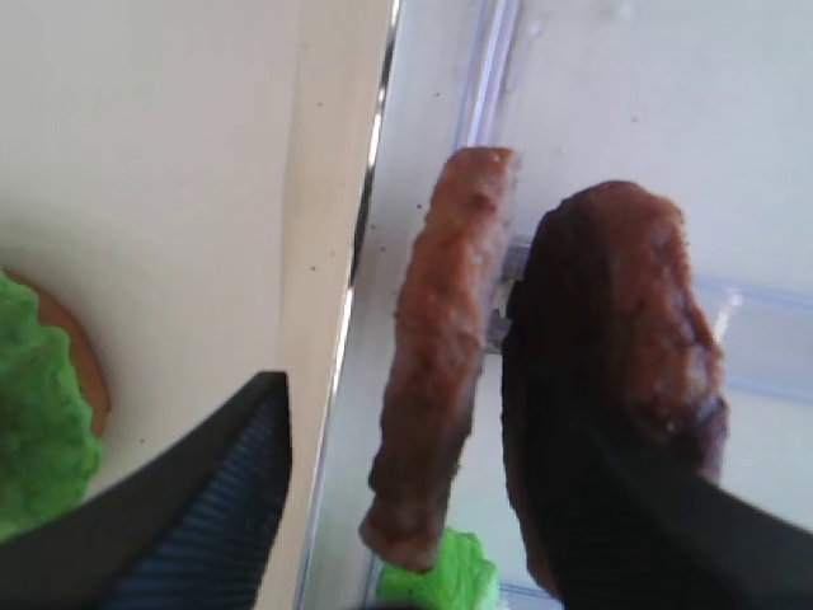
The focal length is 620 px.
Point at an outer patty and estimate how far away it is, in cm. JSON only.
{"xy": [459, 253], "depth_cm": 10.4}
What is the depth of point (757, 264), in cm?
18.2
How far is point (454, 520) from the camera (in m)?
0.22
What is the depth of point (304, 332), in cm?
19.7
